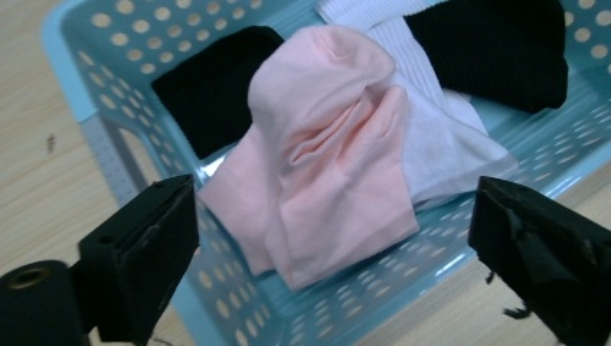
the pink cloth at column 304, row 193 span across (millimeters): 136
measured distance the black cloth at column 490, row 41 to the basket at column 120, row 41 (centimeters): 23.5
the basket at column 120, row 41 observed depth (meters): 0.190
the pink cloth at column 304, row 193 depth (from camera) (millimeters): 179
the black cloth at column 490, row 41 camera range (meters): 0.204
